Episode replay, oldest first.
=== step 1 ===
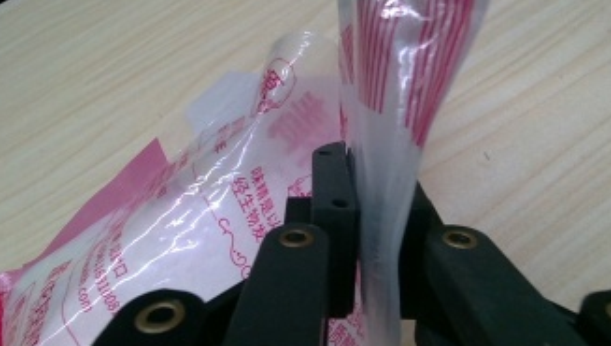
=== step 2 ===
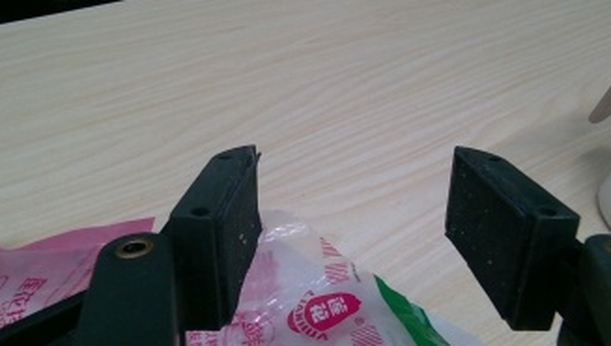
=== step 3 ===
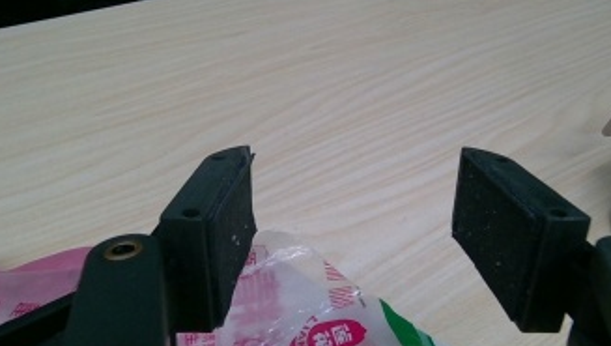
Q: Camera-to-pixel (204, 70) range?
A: 34cm.
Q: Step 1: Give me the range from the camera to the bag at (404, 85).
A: 7cm.
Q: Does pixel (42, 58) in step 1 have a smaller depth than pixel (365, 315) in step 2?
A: No.
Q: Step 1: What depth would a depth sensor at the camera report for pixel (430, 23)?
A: 7cm.
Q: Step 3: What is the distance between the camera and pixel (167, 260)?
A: 8cm.
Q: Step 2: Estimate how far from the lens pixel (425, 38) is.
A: 37cm.
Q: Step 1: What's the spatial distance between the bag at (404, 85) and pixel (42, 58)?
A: 29cm.
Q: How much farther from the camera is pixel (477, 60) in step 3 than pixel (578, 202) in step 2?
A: 11cm.
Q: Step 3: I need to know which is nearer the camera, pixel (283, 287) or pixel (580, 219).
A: Pixel (580, 219).
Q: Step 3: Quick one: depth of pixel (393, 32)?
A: 38cm.
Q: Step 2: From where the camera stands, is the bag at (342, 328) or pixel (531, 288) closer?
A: Pixel (531, 288).
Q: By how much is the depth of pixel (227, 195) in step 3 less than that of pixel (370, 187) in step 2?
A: 16cm.
